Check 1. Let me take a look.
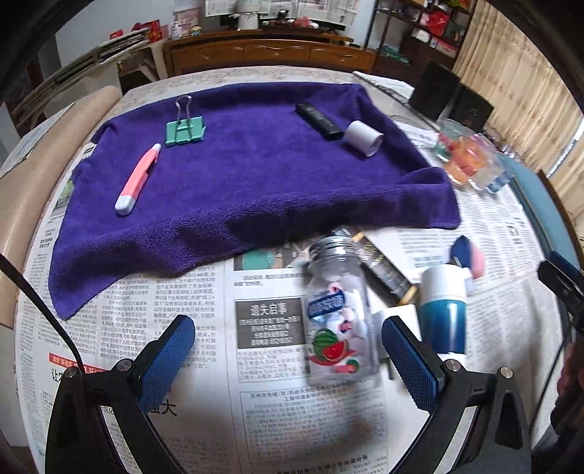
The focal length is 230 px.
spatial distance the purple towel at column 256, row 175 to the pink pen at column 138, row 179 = 108 mm
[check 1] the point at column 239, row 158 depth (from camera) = 190 mm
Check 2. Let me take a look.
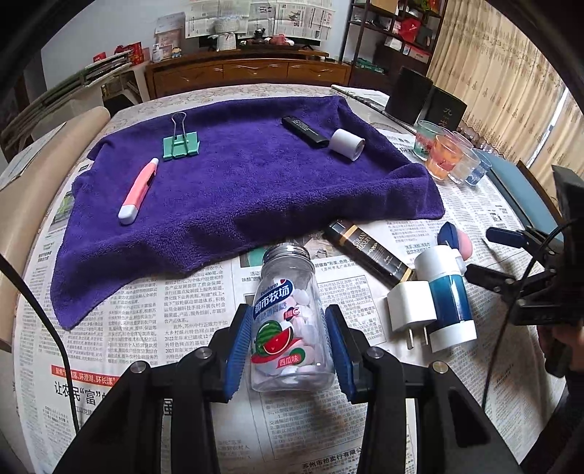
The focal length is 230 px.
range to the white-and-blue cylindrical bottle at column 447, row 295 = 119 mm
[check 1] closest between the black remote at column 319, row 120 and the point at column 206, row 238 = The point at column 206, row 238
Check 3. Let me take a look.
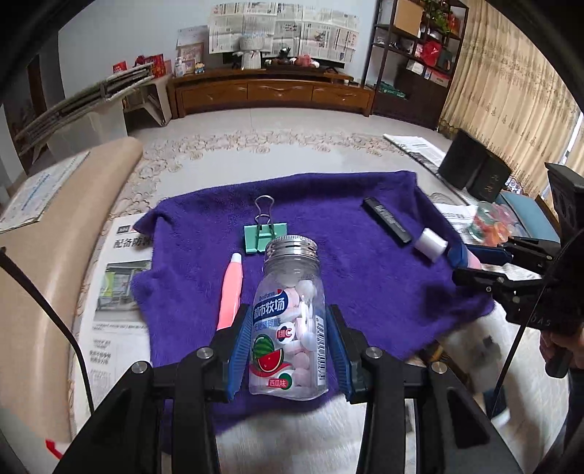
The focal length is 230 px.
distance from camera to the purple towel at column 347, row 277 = 208 mm
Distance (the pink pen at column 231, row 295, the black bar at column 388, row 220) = 196 mm
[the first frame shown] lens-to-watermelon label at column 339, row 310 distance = 105 mm
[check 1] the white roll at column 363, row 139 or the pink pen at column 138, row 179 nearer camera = The pink pen
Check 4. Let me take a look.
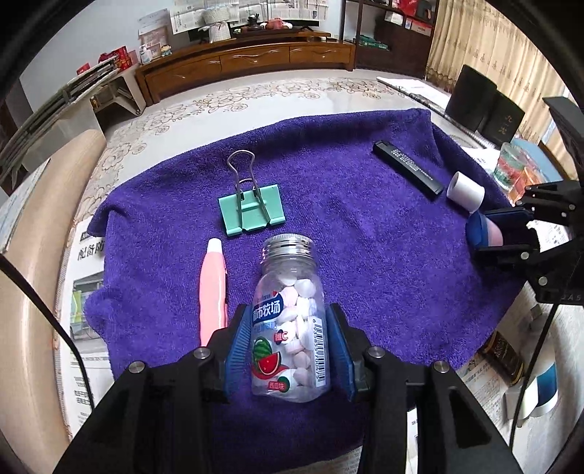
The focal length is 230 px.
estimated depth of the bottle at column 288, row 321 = 91 mm
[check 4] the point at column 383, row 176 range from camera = 178 mm
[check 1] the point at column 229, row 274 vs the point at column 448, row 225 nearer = The point at column 229, row 274
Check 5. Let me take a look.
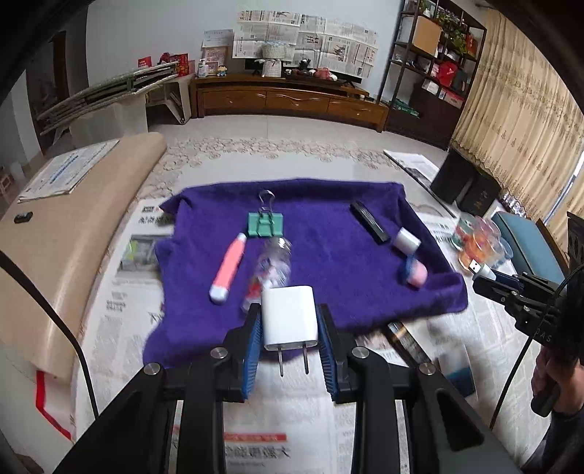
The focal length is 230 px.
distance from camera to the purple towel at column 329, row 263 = 260 mm
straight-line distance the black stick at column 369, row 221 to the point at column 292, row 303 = 236 mm
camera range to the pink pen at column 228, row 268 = 227 mm
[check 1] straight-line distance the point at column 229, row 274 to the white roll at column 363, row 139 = 178 mm
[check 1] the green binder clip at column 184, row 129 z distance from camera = 192 mm
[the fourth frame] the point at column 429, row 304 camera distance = 125 mm
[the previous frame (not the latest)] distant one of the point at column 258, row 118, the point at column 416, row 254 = The point at column 258, row 118
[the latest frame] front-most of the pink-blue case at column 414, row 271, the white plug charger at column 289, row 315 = The white plug charger
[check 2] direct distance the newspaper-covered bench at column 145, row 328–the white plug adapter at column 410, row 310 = 170 mm
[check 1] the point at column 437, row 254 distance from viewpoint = 167 mm
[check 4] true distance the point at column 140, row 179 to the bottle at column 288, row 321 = 156 mm
